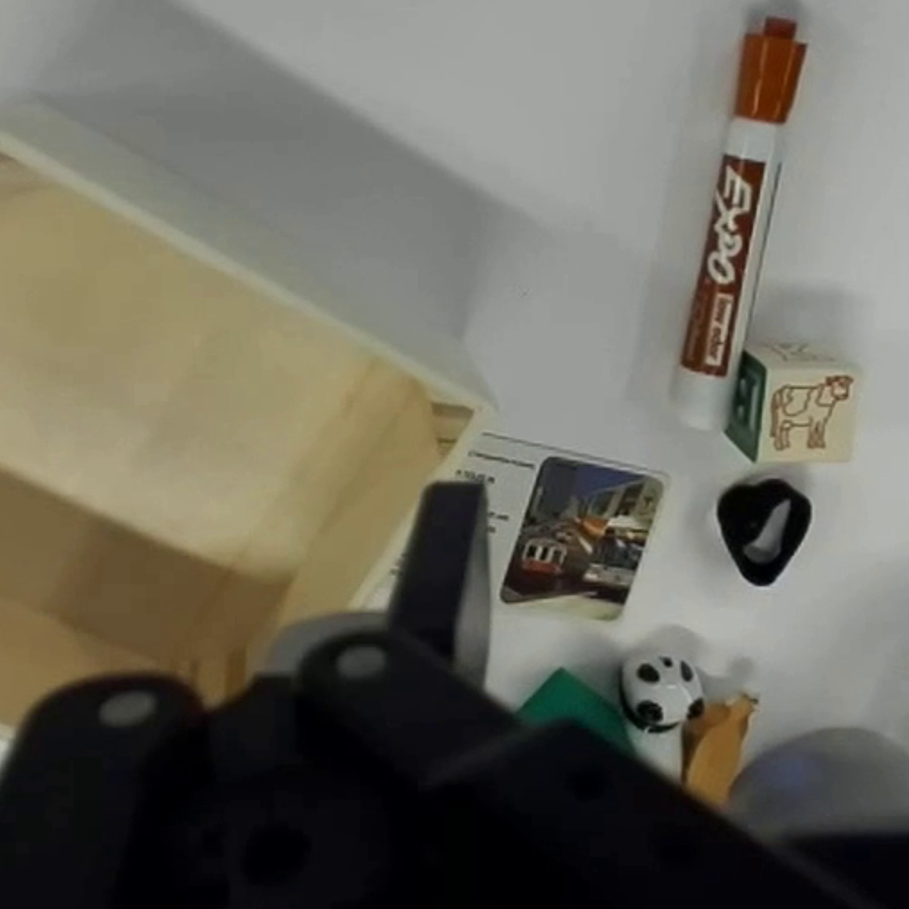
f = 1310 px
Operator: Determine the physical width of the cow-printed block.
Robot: 1.4in.
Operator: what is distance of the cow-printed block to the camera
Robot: 15.2in.
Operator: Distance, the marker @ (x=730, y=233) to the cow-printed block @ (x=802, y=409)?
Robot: 2.2in.
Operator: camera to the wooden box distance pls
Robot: 14.1in.
